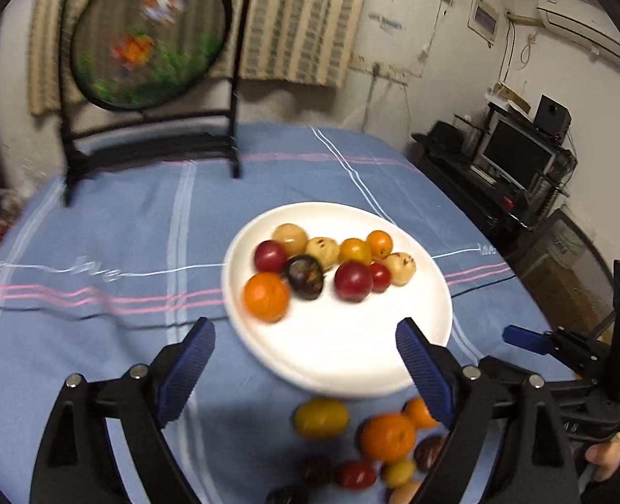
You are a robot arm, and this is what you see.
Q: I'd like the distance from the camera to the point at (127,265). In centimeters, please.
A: Around 25.2 centimeters.
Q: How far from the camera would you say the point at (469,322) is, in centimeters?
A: Around 28.1 centimeters.
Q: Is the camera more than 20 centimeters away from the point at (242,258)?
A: Yes.
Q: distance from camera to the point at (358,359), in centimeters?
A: Around 22.9 centimeters.
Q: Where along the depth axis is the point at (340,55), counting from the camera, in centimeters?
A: Around 78.5 centimeters.
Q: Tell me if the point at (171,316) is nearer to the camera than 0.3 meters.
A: Yes.
